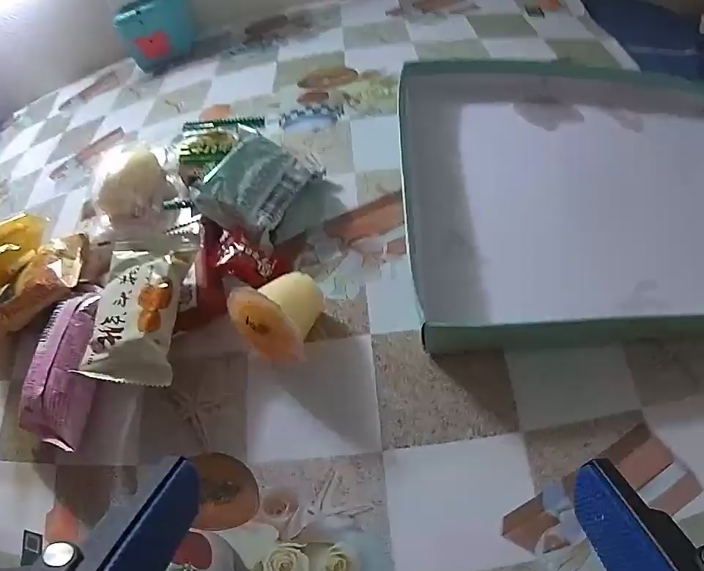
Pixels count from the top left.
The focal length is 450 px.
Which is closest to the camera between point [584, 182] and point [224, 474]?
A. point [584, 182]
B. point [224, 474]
B
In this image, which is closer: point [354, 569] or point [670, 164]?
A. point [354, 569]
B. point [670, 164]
A
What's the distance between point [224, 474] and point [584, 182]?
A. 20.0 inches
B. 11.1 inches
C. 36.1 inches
B
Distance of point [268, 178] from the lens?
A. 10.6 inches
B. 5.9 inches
A
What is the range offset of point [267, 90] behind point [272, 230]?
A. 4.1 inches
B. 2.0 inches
A
